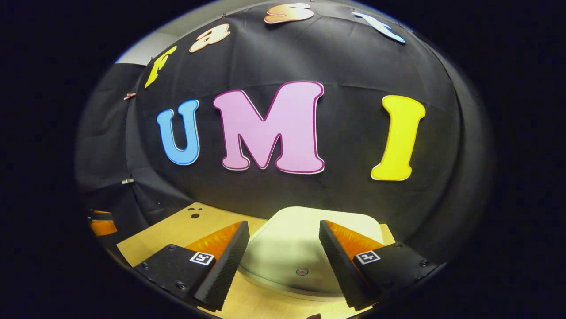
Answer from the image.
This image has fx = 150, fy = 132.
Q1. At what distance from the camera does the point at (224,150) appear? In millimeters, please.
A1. 482 millimeters

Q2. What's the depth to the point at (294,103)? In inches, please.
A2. 14.1 inches

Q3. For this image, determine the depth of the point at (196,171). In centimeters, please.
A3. 57.6 centimeters

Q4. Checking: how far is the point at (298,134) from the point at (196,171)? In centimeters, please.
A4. 50.6 centimeters

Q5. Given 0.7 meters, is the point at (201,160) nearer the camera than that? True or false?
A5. True

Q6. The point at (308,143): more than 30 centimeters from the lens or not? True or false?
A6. True

